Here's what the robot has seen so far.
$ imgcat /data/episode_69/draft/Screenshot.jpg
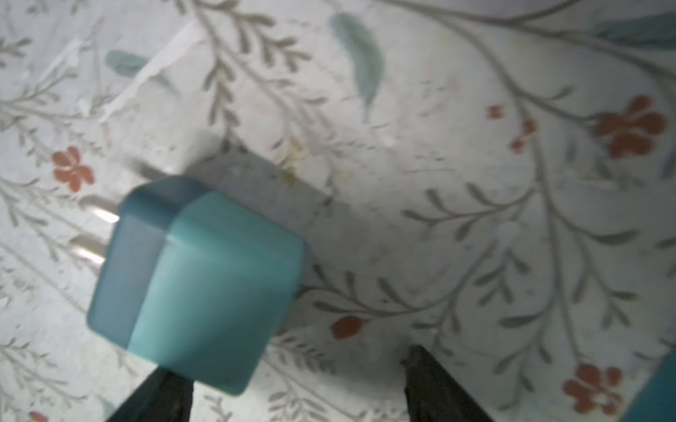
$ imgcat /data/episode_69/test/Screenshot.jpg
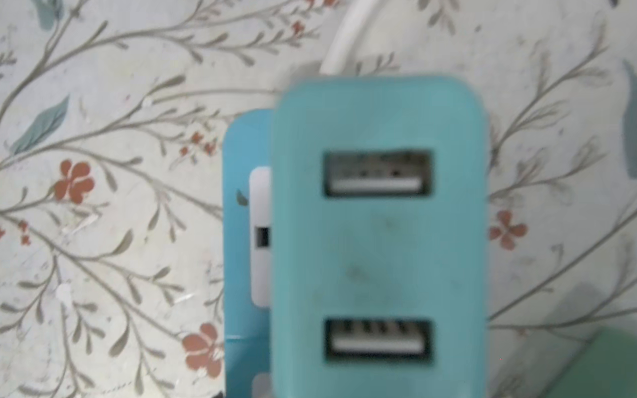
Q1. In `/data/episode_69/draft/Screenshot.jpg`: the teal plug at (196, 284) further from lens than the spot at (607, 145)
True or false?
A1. false

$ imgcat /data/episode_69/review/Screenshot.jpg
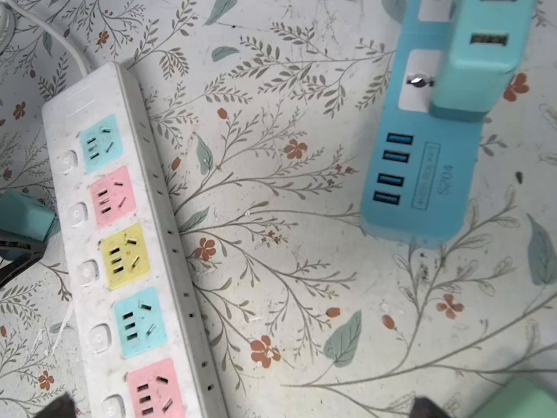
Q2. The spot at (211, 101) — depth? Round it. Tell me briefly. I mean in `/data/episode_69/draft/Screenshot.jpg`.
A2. 8cm from the camera.

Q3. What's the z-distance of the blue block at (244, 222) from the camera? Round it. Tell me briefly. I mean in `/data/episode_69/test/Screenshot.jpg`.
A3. About 9cm from the camera.

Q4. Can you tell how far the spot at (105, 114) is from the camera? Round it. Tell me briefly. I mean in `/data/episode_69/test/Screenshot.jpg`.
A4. Approximately 12cm.

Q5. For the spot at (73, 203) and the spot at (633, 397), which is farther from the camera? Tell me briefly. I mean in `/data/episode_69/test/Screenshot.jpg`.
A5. That's the spot at (73, 203).

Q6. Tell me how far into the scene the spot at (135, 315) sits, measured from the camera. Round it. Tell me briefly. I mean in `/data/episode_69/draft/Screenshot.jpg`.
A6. It's roughly 7cm from the lens.

